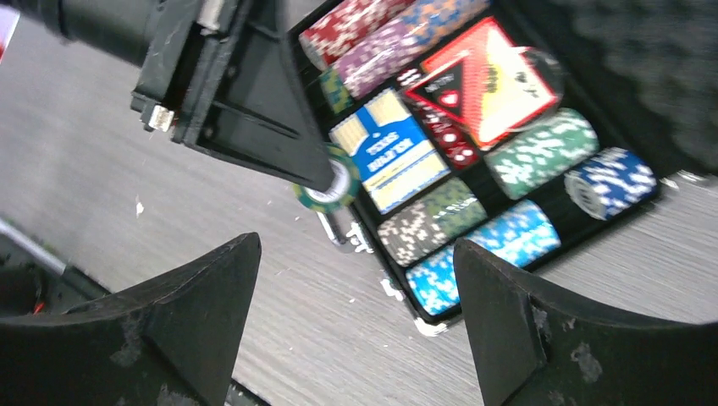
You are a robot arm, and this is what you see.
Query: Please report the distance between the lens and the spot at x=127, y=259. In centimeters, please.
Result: 41.3 cm.
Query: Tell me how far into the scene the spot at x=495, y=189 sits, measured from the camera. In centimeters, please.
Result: 29.2 cm.
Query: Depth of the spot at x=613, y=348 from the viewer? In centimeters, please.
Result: 5.6 cm.
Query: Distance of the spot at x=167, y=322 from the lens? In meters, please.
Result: 0.081 m.
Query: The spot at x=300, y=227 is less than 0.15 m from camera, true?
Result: No.
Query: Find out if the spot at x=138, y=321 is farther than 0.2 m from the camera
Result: No.
